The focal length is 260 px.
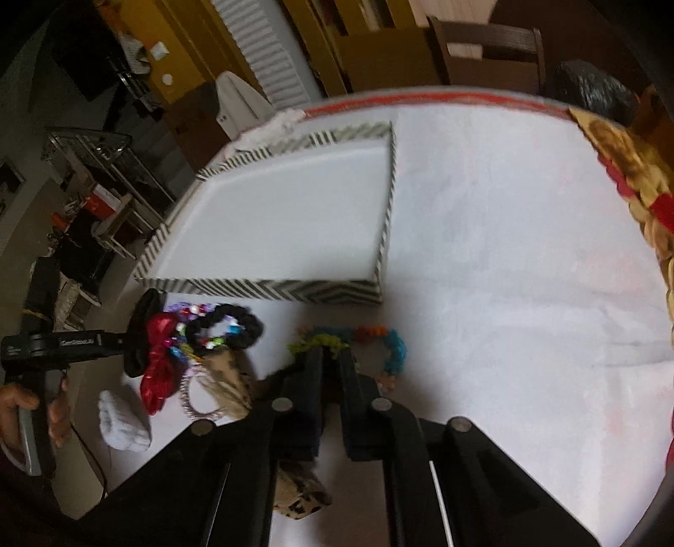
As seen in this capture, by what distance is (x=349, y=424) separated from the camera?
0.07 meters

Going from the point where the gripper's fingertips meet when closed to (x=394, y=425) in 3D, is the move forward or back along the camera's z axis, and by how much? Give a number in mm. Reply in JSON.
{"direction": "back", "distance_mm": 61}

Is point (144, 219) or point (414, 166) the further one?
point (144, 219)

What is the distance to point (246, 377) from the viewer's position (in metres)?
0.19

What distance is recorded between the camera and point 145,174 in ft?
5.67

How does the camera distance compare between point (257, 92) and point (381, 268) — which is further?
point (257, 92)

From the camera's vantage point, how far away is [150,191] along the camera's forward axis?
1.88 metres

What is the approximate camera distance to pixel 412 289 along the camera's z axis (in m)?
0.19

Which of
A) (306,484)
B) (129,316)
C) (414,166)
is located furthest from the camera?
(129,316)

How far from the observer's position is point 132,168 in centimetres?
166.0

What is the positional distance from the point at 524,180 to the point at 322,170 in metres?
0.24

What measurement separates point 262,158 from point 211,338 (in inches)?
10.76

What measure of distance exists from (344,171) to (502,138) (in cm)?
22.7

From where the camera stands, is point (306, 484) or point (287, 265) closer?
point (306, 484)

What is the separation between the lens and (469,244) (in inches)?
7.35

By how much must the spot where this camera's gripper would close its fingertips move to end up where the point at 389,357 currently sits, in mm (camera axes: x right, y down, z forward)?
(42, 10, 35)

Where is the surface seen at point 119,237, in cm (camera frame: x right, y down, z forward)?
(-244.3, -59.1, 228.8)

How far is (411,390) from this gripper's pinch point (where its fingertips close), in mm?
64

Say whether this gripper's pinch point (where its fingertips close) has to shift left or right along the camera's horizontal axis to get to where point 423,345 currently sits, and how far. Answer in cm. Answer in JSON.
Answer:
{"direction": "right", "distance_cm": 6.5}

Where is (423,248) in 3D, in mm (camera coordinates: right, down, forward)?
(81, -32, 200)

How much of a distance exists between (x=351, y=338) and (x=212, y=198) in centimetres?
33.5

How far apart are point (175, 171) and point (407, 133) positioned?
258.1 cm

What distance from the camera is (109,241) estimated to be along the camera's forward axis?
2.01 m

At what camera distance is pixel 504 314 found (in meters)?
0.15

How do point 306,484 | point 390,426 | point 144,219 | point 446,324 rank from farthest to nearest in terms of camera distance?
point 144,219 > point 446,324 > point 306,484 > point 390,426

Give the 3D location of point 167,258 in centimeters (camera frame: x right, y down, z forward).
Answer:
(-23.8, -4.5, 33.6)

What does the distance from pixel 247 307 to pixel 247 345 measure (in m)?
0.04
